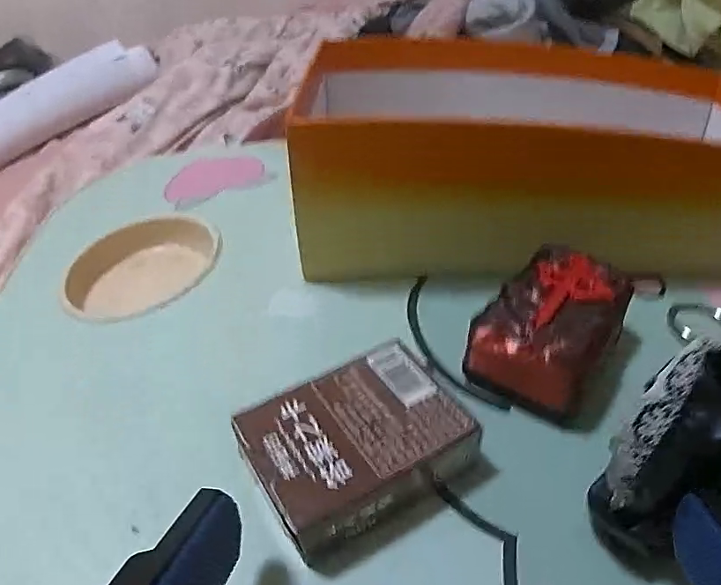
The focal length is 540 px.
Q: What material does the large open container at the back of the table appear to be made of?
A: Cardboard or stiff paperboard
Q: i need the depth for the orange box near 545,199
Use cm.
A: 18.1
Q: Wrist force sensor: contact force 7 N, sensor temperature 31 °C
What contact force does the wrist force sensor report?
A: 7 N
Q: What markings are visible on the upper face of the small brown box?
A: It bears white lettering, a block of fine print and a barcode.
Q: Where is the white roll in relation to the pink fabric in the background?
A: On top of the pink fabric
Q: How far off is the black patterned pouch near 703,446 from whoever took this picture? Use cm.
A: 9.7
